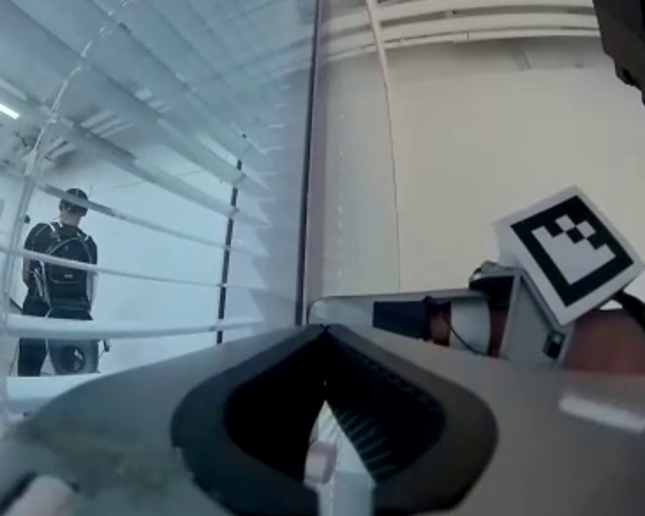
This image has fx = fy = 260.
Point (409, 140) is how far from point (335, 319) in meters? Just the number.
1.61

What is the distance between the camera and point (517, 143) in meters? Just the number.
1.31

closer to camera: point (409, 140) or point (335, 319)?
point (335, 319)

